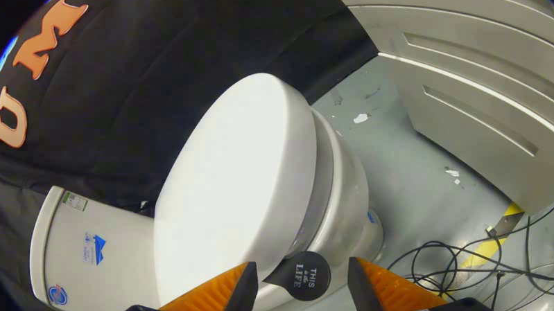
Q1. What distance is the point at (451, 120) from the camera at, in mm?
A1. 312

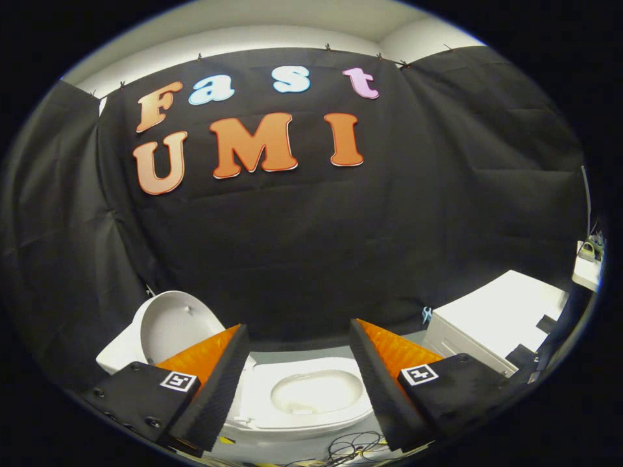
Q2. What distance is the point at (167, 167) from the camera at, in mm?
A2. 831

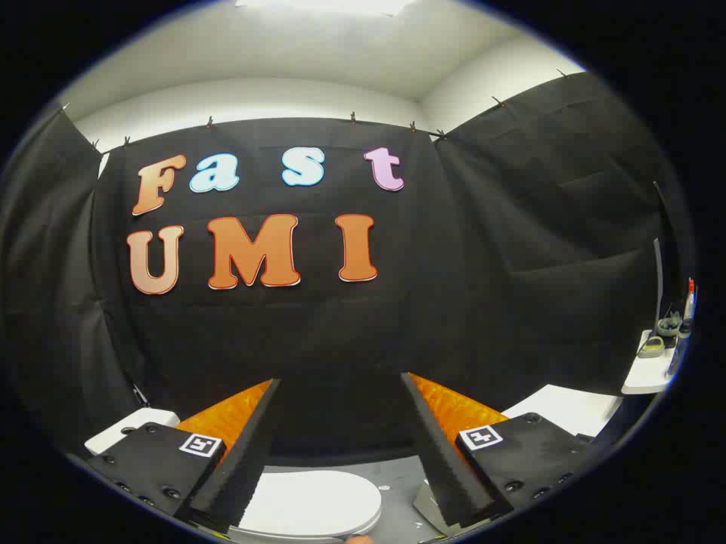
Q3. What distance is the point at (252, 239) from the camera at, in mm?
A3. 968

